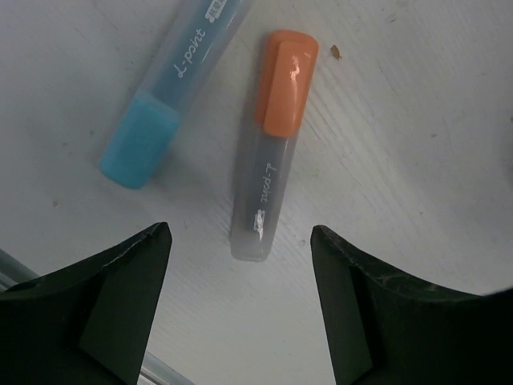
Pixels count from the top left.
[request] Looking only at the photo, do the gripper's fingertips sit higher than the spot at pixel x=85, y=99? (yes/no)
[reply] no
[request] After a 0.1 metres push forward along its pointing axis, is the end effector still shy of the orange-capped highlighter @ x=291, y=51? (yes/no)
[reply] no
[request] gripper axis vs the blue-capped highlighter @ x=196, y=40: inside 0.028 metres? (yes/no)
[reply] no
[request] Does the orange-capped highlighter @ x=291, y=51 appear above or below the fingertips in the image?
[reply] above
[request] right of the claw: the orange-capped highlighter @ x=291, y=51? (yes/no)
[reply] yes
